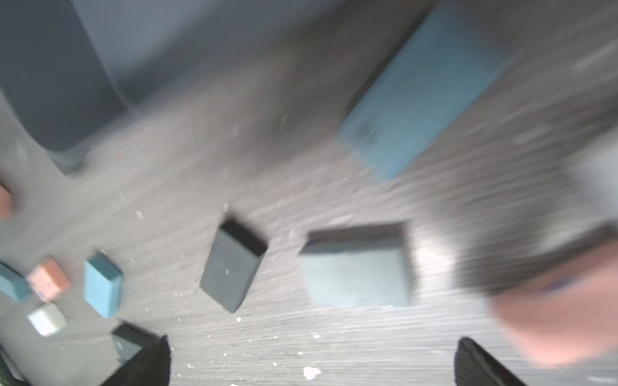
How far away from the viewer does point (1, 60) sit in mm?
109

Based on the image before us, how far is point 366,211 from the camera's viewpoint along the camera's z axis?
0.115 metres

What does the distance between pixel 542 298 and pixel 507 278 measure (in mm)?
11

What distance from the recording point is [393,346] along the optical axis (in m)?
0.134

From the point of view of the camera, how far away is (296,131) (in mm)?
115

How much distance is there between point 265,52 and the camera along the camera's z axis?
0.107 m

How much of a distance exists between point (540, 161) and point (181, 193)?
0.510ft

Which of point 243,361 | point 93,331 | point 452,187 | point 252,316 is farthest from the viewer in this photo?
point 93,331

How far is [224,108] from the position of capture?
0.126 metres

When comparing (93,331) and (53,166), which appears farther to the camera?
(93,331)

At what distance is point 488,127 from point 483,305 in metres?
0.062

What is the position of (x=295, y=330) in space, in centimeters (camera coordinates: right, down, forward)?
(-0.7, 6.9, 15.9)

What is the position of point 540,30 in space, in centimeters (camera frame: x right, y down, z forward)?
(6.1, -4.0, 7.3)

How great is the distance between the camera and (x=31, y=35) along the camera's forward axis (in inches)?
4.55

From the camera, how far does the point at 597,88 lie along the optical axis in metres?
0.072

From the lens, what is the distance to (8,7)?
11.2cm

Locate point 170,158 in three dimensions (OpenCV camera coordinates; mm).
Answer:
(-71, -17, 152)

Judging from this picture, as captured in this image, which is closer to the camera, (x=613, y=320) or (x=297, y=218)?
(x=613, y=320)

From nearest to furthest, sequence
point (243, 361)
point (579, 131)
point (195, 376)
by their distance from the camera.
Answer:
point (579, 131) → point (243, 361) → point (195, 376)

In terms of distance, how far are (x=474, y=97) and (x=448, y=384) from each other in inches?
4.52

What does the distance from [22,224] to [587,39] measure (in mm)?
372

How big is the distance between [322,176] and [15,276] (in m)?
0.361
